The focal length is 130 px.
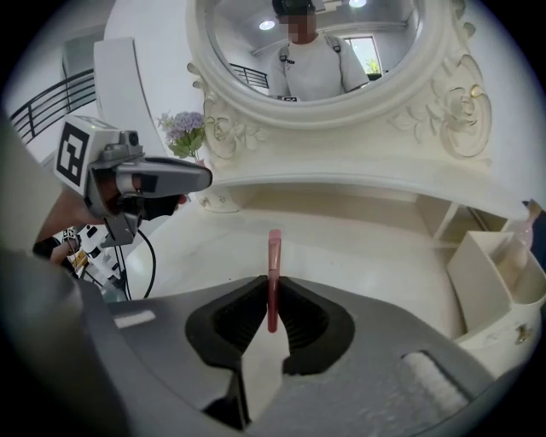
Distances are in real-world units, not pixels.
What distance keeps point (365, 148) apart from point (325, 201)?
0.419 feet

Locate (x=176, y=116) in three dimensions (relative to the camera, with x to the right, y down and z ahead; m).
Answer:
(-0.253, -0.262, 0.240)

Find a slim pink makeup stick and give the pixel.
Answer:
(274, 255)

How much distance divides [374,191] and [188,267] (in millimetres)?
394

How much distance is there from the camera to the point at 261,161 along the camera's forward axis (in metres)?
0.310

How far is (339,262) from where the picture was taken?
152mm

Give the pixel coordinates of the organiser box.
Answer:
(499, 268)

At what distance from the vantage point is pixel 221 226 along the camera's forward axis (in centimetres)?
28.3

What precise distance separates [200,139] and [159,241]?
1.114ft

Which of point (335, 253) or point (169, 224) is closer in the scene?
point (335, 253)

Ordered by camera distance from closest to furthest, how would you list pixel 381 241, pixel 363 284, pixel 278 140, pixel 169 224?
pixel 363 284 → pixel 381 241 → pixel 278 140 → pixel 169 224

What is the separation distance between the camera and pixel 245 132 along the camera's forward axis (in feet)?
0.914

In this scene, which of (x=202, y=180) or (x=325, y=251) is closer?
(x=202, y=180)

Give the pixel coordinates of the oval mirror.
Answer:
(321, 43)

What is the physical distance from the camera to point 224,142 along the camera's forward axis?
12.52 inches

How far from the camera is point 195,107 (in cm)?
27.9

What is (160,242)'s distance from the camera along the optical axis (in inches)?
12.20

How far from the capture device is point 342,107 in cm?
15.6

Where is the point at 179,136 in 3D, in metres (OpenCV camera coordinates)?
(-0.261, -0.225, 0.280)

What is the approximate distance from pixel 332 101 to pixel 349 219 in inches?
7.89
